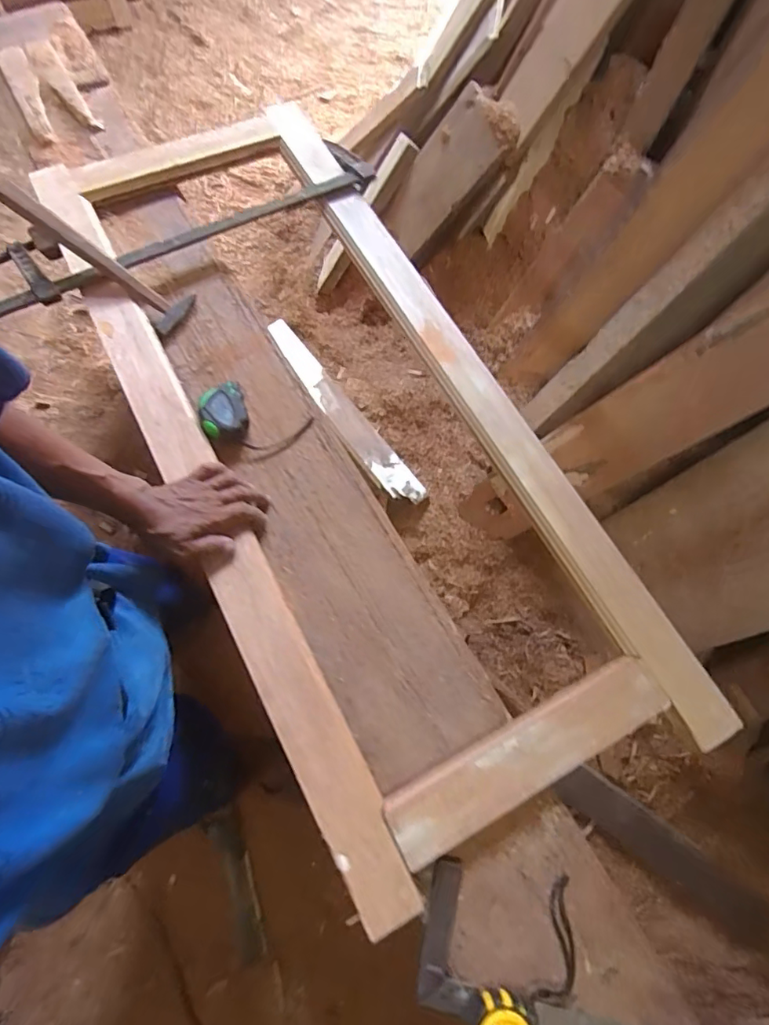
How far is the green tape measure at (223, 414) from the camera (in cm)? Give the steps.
Edge pixels: (228, 381), (228, 438)
Actual size ≈ 8.0 cm
Apparent size = 438 - 381 = 57 px
Focal length ≈ 540 px
Distance = focal length × actual size / apparent size = 540 × 8.0 / 57 = 75.8 cm
